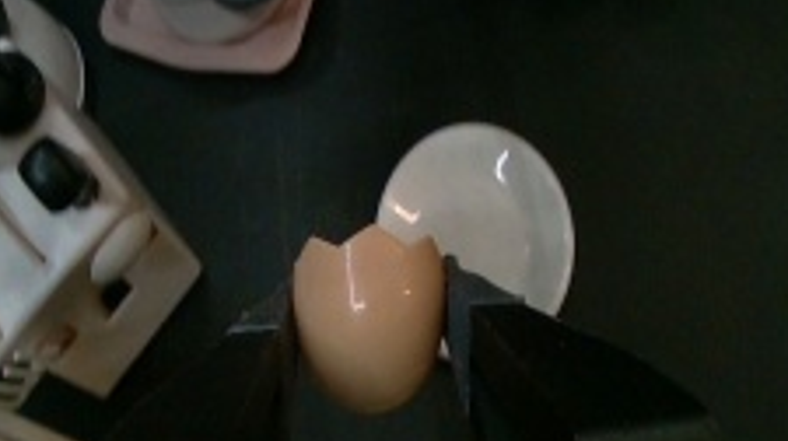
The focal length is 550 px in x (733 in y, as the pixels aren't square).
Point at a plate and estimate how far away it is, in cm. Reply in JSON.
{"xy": [485, 194], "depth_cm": 29.4}
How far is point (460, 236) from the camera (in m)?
0.289
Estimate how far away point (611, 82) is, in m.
0.309
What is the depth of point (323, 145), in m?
0.324
